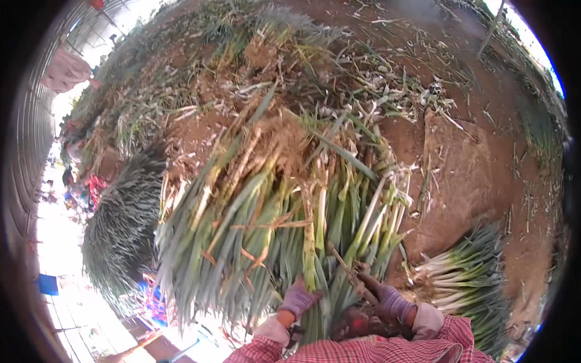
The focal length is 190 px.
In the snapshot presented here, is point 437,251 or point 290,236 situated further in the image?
point 437,251

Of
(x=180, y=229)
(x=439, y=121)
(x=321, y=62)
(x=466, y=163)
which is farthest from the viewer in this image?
(x=321, y=62)

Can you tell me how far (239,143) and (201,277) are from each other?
1.762 ft

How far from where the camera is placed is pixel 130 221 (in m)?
1.403

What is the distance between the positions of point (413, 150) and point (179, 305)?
6.001 feet

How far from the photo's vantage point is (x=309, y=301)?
38.3cm

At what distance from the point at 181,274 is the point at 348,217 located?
2.401 ft

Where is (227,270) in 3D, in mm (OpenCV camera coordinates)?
(-226, 318, 589)

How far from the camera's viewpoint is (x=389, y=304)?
310 millimetres

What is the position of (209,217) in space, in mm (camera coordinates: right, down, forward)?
(-290, 127, 611)

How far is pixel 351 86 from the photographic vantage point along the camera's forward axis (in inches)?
59.16

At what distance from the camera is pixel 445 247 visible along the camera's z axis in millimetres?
959

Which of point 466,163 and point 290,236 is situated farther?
point 466,163

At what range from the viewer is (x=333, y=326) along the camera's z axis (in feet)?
1.525

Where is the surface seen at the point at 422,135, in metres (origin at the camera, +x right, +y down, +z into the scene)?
(1.110, -0.397, 1.249)

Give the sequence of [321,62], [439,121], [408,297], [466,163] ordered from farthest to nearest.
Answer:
1. [321,62]
2. [439,121]
3. [466,163]
4. [408,297]

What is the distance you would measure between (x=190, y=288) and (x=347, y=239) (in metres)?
0.682

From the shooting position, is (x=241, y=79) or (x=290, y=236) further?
(x=241, y=79)

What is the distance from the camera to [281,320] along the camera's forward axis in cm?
34.3

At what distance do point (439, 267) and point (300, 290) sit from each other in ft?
4.004

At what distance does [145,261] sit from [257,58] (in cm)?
253.6

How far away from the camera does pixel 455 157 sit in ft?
3.840

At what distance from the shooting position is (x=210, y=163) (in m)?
0.733
